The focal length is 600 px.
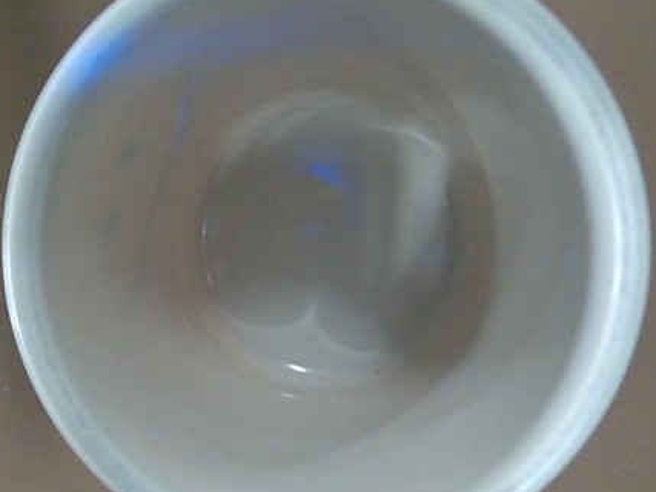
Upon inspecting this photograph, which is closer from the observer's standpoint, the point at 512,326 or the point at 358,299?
the point at 512,326

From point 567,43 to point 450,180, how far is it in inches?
3.23

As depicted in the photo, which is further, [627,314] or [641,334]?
[641,334]

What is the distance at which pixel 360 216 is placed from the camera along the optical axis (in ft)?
0.555

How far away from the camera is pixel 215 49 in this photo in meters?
0.110

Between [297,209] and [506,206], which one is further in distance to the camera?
[297,209]

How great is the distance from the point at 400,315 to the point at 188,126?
77 mm

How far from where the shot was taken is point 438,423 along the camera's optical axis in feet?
0.383

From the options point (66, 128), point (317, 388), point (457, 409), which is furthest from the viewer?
point (317, 388)

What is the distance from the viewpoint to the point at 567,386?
0.300 ft

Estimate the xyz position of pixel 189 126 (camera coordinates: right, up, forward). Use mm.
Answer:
(-34, 29, 150)

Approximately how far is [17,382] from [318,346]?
8.9 centimetres

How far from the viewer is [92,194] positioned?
10.2cm

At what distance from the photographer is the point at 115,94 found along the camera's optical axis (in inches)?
3.81

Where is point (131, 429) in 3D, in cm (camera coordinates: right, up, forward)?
(-3.1, -2.9, 9.2)

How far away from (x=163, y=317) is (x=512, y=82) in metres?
0.096

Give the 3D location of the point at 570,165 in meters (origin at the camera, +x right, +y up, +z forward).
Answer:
(0.039, 0.013, 0.095)

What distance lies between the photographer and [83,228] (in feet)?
0.330

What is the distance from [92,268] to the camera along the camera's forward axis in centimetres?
10.4

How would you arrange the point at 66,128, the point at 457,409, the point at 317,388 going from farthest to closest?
the point at 317,388, the point at 457,409, the point at 66,128

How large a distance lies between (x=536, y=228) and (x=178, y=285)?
0.099m

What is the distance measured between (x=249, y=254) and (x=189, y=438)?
0.073 meters

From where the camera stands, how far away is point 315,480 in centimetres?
10.5
